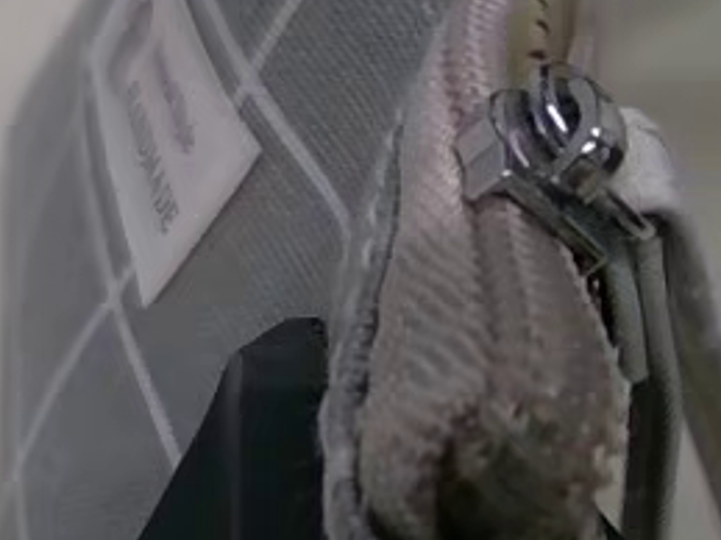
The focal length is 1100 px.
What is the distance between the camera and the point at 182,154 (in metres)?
0.137

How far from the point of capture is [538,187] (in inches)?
2.74

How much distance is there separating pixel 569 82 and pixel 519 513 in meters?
0.030

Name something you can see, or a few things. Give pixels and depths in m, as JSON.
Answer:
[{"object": "zip slider", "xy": [555, 132], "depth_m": 0.071}]

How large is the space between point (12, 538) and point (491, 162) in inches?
4.56

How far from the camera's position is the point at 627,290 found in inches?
3.00

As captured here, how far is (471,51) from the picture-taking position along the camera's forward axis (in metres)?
0.080

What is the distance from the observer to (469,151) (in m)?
0.071

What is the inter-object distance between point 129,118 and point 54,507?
55mm

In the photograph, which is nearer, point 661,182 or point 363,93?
point 661,182

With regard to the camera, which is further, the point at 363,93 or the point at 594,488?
the point at 363,93

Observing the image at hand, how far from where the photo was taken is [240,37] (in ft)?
0.427

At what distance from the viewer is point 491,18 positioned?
84mm

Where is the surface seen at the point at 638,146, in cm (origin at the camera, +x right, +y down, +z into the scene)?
(1.8, -0.8, 7.3)

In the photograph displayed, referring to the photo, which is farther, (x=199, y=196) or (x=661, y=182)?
(x=199, y=196)

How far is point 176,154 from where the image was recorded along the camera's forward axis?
138mm

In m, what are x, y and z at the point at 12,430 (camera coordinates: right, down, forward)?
(-0.058, 0.027, 0.177)
